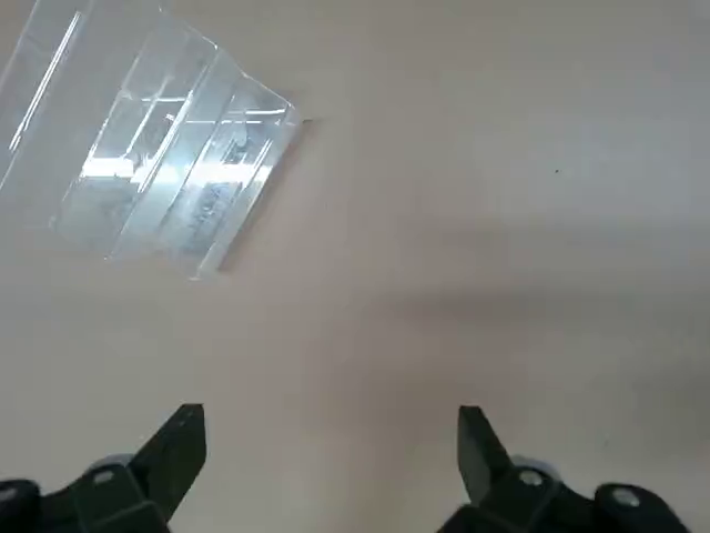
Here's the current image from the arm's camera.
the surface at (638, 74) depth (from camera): 21.2 inches
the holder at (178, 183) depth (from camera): 21.7 inches
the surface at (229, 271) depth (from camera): 23.0 inches
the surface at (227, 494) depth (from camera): 25.1 inches
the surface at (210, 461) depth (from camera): 24.8 inches
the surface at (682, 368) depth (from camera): 23.5 inches
